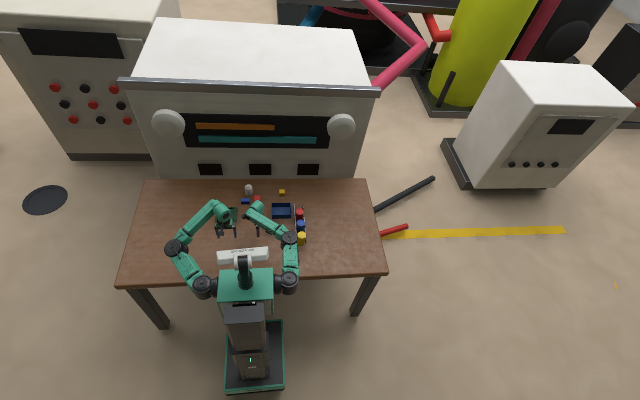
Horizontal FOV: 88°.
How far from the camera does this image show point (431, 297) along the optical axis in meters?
2.925

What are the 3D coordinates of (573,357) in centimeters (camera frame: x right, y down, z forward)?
(208.2, 129.4, 273.3)

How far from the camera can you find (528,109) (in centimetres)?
282.9

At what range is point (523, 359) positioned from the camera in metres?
2.678

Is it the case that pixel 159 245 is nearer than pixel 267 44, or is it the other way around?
pixel 159 245

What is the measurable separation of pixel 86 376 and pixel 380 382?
205.9 centimetres

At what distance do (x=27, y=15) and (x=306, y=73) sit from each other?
6.605 feet

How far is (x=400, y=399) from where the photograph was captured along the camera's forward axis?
2.403 metres

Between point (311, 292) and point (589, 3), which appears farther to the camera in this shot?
point (589, 3)

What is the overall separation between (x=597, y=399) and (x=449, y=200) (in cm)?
201.4

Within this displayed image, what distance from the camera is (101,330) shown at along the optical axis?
8.097ft

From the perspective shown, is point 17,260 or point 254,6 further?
point 254,6

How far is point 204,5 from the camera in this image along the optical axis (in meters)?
5.940

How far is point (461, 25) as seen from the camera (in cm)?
398.7

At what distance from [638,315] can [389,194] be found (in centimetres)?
249.4

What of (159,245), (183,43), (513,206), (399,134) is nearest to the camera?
(159,245)

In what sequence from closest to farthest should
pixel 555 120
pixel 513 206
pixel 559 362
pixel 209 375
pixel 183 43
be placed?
pixel 183 43
pixel 209 375
pixel 559 362
pixel 555 120
pixel 513 206

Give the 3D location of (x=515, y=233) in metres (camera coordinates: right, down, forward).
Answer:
(2.039, 0.349, 3.471)

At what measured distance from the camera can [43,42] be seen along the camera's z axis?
2420 millimetres

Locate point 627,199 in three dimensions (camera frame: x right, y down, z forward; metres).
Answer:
(3.693, -0.006, 3.996)

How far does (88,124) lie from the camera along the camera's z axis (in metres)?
3.027

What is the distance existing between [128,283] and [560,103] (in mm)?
3467

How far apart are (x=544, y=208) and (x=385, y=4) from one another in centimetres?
313.5
